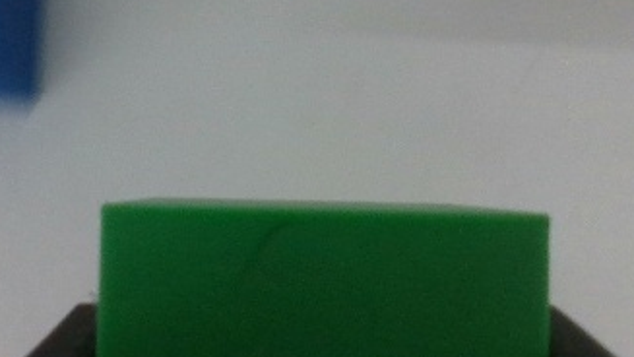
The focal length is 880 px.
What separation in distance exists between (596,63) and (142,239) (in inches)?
8.03

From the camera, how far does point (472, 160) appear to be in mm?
266

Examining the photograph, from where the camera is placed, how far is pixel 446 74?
0.877ft

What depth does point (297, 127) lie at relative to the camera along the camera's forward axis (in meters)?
0.263

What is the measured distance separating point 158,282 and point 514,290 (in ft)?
0.135

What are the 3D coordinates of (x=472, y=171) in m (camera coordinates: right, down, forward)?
(0.046, -0.002, 0.265)

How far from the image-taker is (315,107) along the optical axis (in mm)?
264

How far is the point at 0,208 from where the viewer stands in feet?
0.832

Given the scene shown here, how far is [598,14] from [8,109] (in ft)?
0.591

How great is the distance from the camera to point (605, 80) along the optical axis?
0.888 feet

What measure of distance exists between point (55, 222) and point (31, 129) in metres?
0.029

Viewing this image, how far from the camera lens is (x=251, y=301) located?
0.100 metres

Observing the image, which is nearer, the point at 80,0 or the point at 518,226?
the point at 518,226

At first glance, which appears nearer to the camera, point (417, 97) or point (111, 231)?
point (111, 231)

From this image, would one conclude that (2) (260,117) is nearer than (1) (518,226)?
No

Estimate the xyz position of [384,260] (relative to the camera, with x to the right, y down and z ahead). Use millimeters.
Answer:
(8, 9, 101)

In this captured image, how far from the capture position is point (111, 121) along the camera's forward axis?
25.8 cm

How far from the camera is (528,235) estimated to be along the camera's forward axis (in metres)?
0.105

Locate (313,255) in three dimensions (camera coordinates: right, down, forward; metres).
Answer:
(0.000, 0.009, 0.101)
